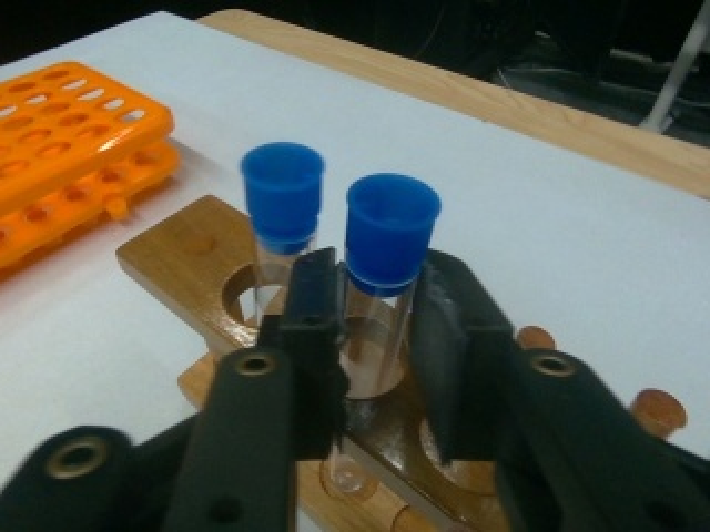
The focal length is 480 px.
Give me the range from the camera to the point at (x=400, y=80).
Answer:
About 43.7 centimeters.
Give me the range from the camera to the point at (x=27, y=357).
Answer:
About 20.7 centimeters.
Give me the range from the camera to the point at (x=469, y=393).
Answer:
About 7.4 centimeters.
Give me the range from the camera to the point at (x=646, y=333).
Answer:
About 22.0 centimeters.
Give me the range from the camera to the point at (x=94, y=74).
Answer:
About 30.1 centimeters.
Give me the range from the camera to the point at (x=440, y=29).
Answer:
About 143.2 centimeters.
